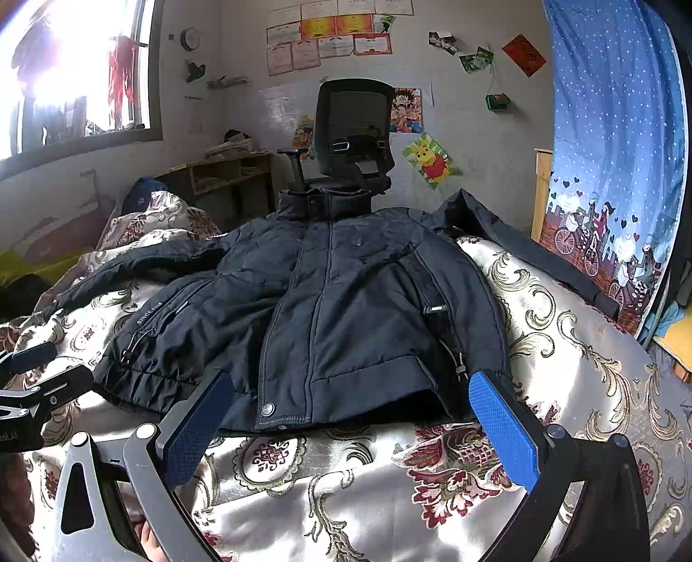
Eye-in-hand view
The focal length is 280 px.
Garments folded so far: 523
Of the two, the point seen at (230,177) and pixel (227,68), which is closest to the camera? the point seen at (230,177)
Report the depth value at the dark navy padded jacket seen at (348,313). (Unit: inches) approximately 11.5 inches
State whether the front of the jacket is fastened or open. The front of the jacket is fastened.
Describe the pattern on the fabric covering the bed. The fabric has dark red flowers and curling leafy scrolls on a pale background.
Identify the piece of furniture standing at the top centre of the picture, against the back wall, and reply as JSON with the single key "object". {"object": "office chair"}
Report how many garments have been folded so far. So far, 523 garments have been folded.
